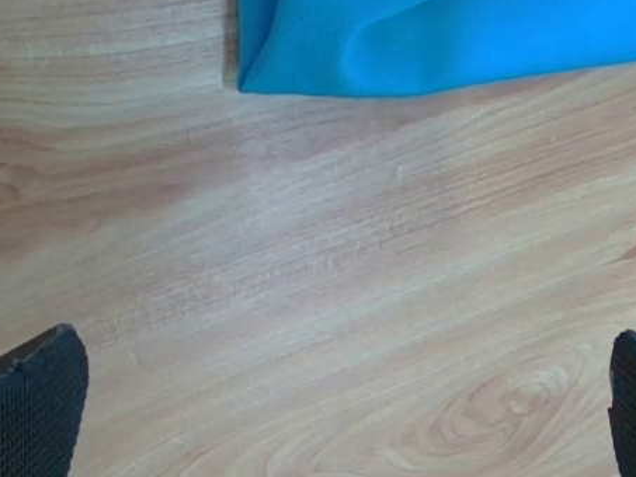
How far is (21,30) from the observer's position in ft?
0.618

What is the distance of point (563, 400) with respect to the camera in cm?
27.9

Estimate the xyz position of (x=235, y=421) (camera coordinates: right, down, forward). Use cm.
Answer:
(-2.1, 4.7, 23.4)

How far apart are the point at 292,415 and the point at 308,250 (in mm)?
45

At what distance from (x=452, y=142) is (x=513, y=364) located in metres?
0.072

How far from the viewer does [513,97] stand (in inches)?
9.50

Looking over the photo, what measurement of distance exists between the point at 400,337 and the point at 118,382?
76 millimetres

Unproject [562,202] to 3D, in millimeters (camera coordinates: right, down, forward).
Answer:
(70, -10, 258)

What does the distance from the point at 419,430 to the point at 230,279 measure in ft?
0.250

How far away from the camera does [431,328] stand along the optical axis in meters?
0.251

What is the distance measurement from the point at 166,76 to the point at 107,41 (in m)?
0.015

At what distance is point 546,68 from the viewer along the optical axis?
0.223 meters

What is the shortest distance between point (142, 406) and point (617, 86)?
156mm

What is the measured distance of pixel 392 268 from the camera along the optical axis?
0.791 ft

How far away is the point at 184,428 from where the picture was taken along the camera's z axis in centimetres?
22.8

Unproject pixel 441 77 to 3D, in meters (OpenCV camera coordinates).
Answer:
(0.029, -0.038, 0.212)

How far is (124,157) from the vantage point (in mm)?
204

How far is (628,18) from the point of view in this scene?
0.737 ft
